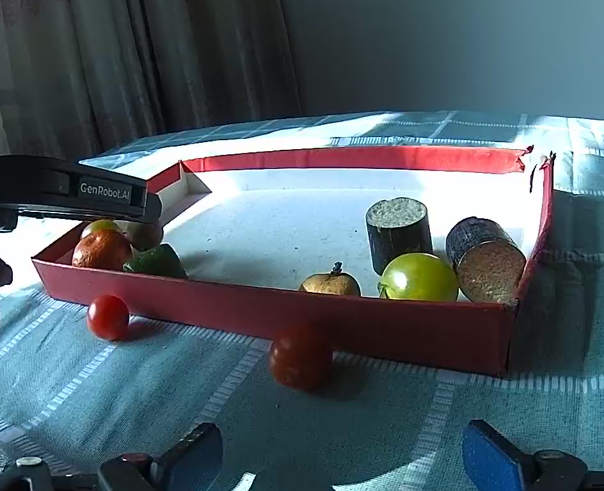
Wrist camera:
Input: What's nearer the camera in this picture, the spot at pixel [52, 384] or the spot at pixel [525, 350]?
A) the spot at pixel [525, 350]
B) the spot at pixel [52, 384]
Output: A)
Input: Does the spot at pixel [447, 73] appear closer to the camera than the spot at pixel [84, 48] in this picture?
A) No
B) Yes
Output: A)
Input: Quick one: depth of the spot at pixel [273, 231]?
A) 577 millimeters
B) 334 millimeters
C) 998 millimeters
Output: B)
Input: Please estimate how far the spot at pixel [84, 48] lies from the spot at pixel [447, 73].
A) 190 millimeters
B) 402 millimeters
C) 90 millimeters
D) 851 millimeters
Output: D)
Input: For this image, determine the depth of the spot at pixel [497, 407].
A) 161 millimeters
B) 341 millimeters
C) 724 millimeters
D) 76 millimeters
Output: A)
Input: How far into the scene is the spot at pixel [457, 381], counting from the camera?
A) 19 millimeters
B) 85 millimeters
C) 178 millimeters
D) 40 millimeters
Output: C)
